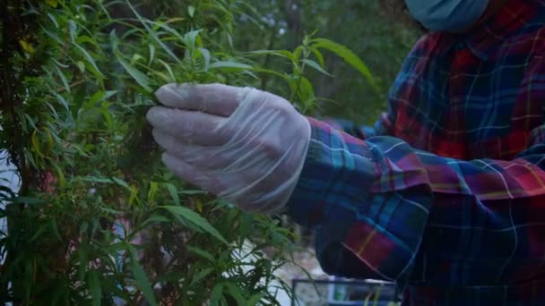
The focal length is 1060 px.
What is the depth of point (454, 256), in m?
1.139
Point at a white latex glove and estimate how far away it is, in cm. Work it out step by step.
Pixel: (233, 141)
Endpoints: (152, 107), (299, 174)
Span in pixels = sqrt((299 - 152)^2 + (174 - 107)^2) = 162 px
Physical span ≈ 16.9 cm
Depth = focal length * physical span / span in pixels = 1060 * 16.9 / 162 = 110.6 cm
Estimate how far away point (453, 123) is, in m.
1.480
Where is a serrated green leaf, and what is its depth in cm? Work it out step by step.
Pixel: (346, 57)
Endpoints: (314, 38), (378, 88)
Span in pixels = sqrt((378 - 314)^2 + (88 - 38)^2) = 81 px
Physical span ≈ 9.1 cm
Depth = focal length * physical span / span in pixels = 1060 * 9.1 / 81 = 119.1 cm
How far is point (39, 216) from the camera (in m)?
1.160
